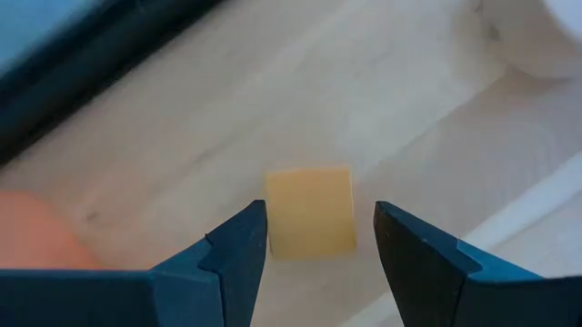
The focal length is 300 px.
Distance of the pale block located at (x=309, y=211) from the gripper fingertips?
0.6 centimetres
